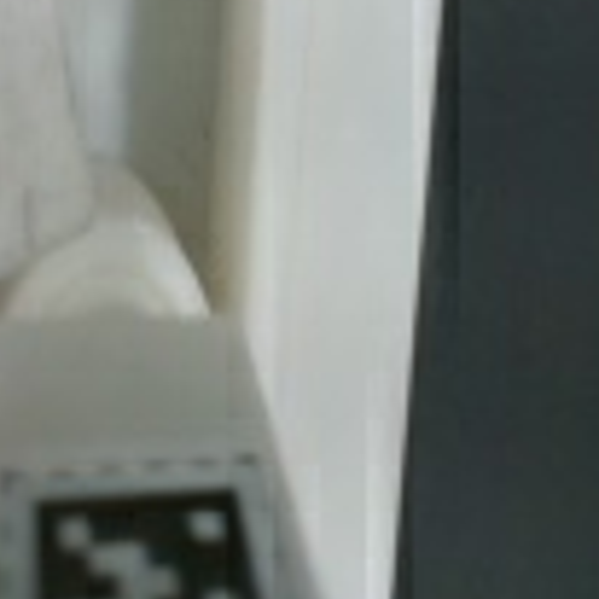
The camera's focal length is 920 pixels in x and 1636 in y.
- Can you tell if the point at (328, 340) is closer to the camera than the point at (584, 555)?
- Yes.
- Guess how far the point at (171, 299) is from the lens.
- 0.127 m.
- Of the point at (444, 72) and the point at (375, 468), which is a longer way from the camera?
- The point at (444, 72).
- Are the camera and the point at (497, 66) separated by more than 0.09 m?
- Yes.
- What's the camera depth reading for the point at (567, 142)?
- 0.180 m.
